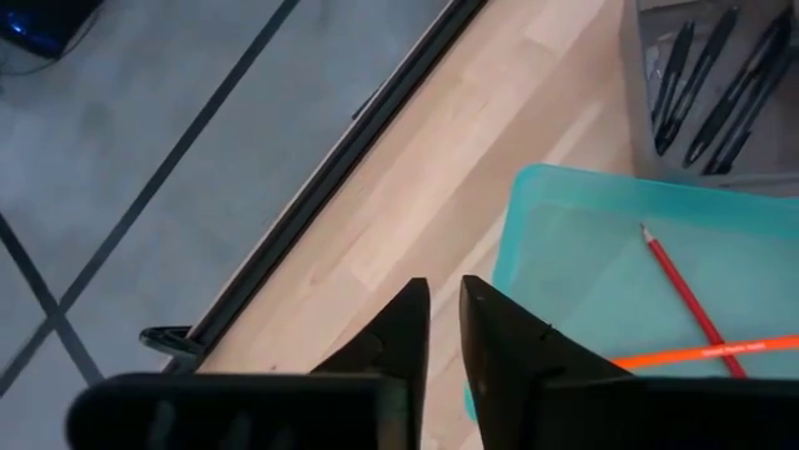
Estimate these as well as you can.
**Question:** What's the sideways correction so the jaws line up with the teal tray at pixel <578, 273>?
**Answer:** 13.4 centimetres right.

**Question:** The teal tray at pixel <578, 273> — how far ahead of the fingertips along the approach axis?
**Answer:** 20.5 centimetres.

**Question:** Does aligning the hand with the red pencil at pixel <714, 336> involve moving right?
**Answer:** Yes.

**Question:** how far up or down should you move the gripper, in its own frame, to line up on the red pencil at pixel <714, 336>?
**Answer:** 11.8 centimetres down.

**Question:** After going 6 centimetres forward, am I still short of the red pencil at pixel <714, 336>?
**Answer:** Yes.

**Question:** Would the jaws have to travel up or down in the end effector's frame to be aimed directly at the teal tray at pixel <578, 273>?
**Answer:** Down.

